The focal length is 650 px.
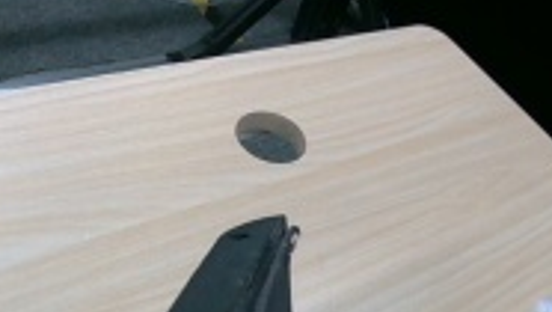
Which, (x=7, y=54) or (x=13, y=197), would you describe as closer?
(x=13, y=197)

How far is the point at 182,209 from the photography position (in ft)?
1.276

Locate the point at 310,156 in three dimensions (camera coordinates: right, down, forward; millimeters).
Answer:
(25, 0, 450)

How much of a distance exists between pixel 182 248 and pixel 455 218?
0.630 feet

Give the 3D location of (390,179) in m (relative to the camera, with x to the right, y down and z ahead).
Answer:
(0.082, 0.017, 0.453)

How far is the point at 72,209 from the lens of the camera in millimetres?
371

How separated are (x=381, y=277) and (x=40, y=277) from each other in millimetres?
187

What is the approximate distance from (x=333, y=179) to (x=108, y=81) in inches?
6.28

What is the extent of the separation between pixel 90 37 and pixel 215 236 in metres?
1.180

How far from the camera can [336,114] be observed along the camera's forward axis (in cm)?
48.8

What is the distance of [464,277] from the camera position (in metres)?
0.405

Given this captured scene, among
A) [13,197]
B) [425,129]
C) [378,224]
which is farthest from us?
[425,129]

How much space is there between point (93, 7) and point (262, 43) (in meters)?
0.373

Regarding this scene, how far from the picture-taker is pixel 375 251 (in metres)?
0.403

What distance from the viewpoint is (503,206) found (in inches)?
18.28

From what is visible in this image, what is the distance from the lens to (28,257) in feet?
1.128

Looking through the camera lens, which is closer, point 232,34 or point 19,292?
point 19,292

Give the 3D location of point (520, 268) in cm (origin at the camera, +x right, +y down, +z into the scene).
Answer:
(17.0, 7.8, 42.4)

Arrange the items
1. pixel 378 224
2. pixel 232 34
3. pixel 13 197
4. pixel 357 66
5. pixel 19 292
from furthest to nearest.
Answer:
pixel 232 34
pixel 357 66
pixel 378 224
pixel 13 197
pixel 19 292

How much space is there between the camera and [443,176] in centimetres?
46.9

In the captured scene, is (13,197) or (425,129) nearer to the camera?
(13,197)

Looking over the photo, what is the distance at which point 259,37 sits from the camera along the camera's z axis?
160.9 cm

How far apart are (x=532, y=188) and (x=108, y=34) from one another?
1.178m
